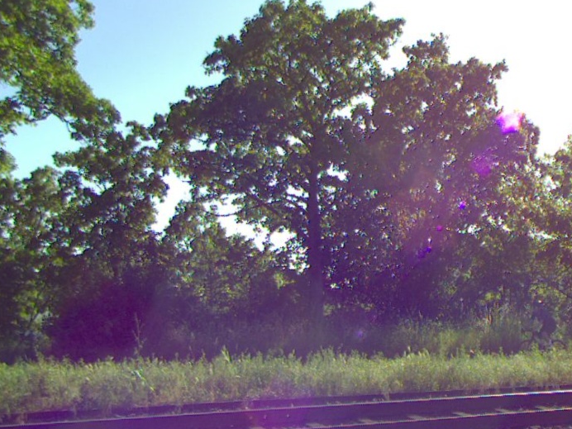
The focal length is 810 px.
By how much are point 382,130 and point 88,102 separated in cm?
936

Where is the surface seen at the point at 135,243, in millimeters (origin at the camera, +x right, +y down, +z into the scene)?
(-4464, 878, 25379)

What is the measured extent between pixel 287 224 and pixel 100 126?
704cm

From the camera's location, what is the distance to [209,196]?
90.5 feet

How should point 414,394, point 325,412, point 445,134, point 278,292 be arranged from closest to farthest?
point 325,412
point 414,394
point 278,292
point 445,134

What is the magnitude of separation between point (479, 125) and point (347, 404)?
1707 centimetres

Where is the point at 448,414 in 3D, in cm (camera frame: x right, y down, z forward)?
(198, 233, 961)

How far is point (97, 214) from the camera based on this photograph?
86.4 feet

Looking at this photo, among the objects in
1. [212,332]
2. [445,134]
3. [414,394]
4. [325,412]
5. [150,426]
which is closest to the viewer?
[150,426]

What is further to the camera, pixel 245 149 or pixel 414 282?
pixel 245 149

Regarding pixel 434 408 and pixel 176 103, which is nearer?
pixel 434 408

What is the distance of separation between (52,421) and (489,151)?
19.8m

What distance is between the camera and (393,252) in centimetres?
2654

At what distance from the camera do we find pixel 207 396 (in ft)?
32.2

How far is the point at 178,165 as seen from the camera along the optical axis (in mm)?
29016

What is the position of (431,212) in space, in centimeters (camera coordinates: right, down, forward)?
(498, -10, 2753)

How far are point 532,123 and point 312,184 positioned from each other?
26.2 feet

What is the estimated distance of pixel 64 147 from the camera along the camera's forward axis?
1096 inches

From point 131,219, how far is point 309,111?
270 inches

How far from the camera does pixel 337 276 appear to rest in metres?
26.7

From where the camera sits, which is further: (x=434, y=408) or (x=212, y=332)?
(x=212, y=332)

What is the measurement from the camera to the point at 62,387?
30.8ft

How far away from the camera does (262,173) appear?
2748cm
